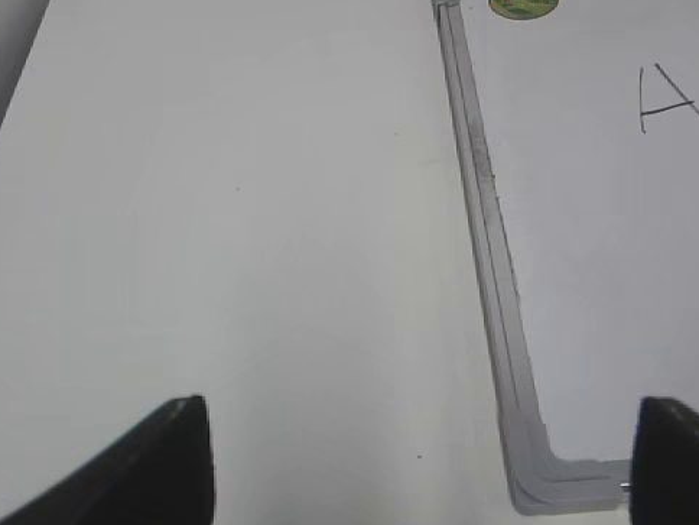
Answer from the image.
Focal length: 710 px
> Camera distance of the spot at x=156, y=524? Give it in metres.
0.100
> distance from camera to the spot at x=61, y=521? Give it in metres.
0.083
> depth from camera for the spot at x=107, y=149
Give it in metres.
0.530
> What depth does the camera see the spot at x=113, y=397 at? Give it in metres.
0.404
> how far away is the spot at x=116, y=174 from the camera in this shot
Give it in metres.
0.514
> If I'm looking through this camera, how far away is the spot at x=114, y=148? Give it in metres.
0.530
